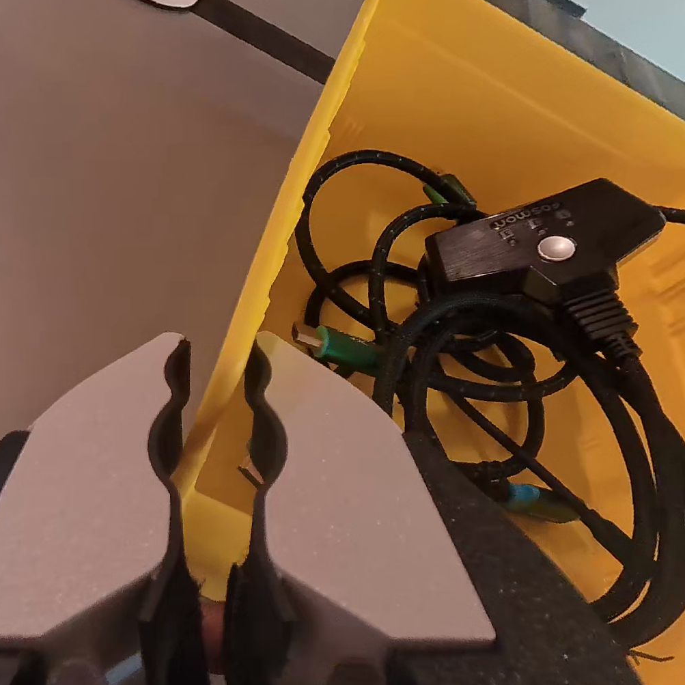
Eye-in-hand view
Q1. Need depth of the surface at (395, 660) from the camera.
A1. 6cm

Q2. Estimate the camera's range to the surface at (231, 272).
A2. 25cm

Q3. Estimate how far from the lens the surface at (74, 204) is.
A3. 23cm

Q4. Order the surface at (604, 679) and the surface at (489, 195) by distance to the camera: which is closest?
A4. the surface at (604, 679)

Q5. Need to know the nearer one: the surface at (305, 603) or the surface at (259, 76).
A5. the surface at (305, 603)

Q6. How much is the distance from the surface at (395, 660) to the surface at (231, 272)?
A6. 21cm

Q7. What distance is there between the surface at (305, 603) and the surface at (74, 204)?
A7. 22cm

